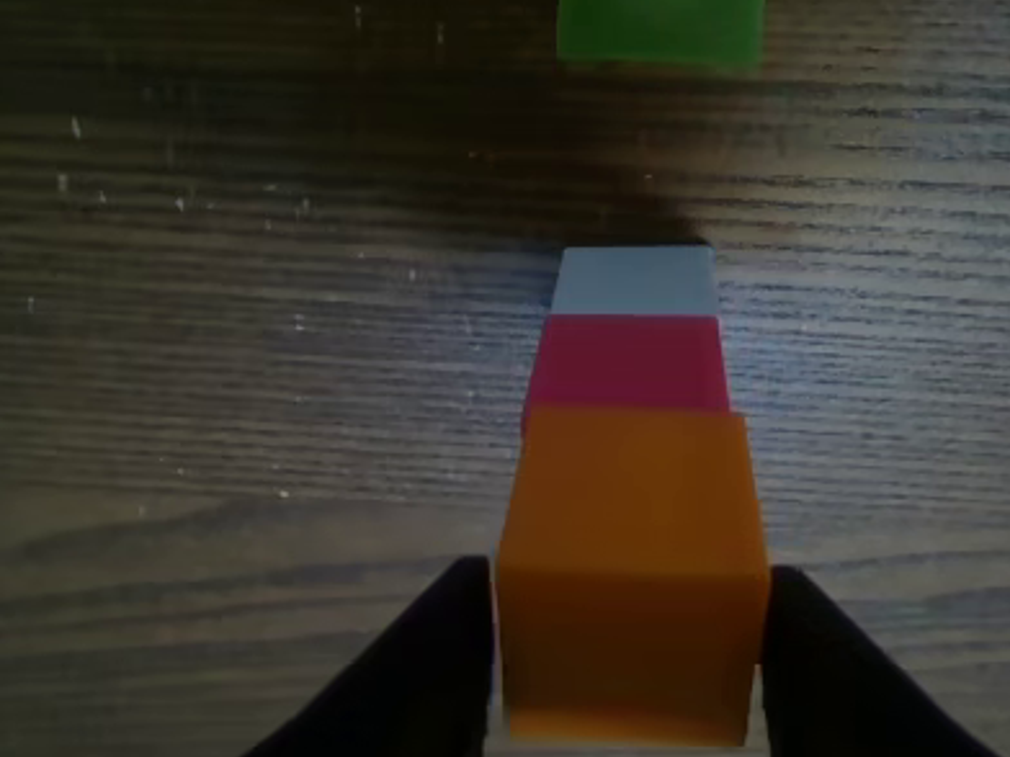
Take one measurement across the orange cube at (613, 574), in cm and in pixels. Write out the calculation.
Real span ≈ 2.5 cm
Edges: (497, 569), (768, 581)
Apparent span = sqrt((768 - 497)^2 + (581 - 569)^2) = 271 px
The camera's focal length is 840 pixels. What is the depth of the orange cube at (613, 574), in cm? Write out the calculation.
Distance = focal length * real span / apparent span = 840 * 2.5 / 271 = 7.7 cm
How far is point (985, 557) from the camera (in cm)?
17.5
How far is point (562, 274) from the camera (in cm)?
13.7
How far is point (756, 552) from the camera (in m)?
0.08
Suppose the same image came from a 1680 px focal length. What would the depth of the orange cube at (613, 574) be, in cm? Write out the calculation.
Distance = focal length * real span / apparent span = 1680 * 2.5 / 271 = 15.5 cm
